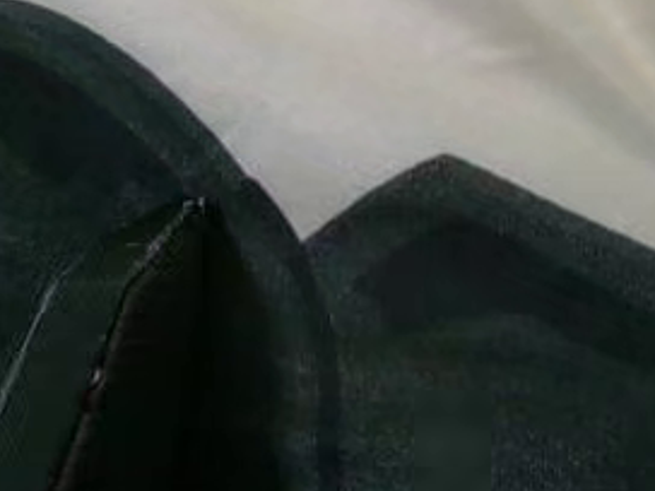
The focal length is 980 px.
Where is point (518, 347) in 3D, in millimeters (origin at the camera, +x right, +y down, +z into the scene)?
(20, 11, 104)

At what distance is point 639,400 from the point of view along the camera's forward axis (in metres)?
0.100

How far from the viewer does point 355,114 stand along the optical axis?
10.6 centimetres

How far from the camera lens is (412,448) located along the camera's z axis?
101 millimetres

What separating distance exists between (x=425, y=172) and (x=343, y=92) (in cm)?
1.3

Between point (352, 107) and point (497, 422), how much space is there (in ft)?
0.119

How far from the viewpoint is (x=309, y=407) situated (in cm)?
10.4

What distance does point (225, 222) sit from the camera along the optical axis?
10.8cm

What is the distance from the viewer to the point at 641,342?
3.98 inches

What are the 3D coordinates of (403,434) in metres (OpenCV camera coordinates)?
(0.008, 0.019, 0.102)

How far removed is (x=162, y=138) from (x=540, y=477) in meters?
0.053

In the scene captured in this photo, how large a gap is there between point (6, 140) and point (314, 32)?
36 millimetres

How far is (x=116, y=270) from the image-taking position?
3.45 inches

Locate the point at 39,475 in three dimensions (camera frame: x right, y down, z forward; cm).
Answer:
(-1.9, 1.5, 7.1)

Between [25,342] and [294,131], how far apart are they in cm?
3.8

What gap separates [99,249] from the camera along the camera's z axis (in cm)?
9.2

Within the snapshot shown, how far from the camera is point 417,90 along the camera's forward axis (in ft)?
0.348

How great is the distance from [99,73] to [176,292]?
29mm
